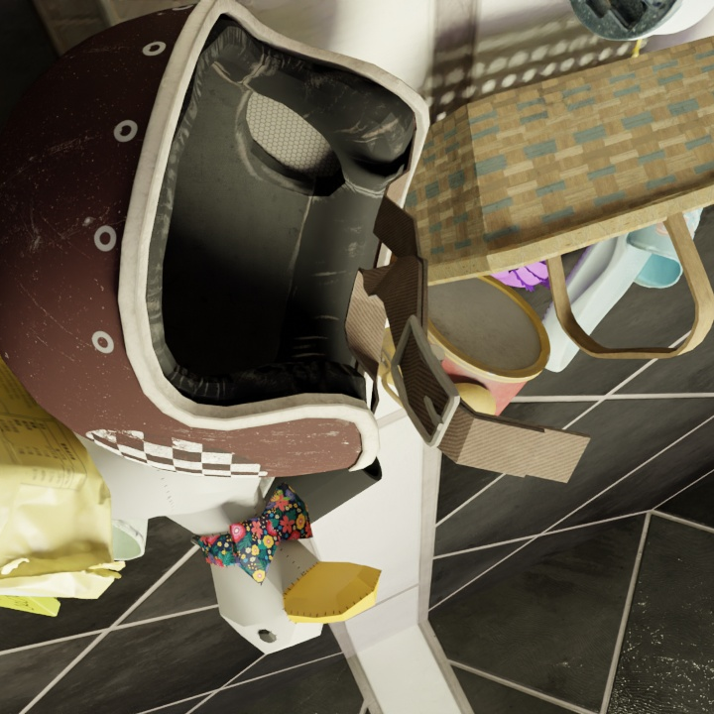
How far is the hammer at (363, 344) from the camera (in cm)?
71.6
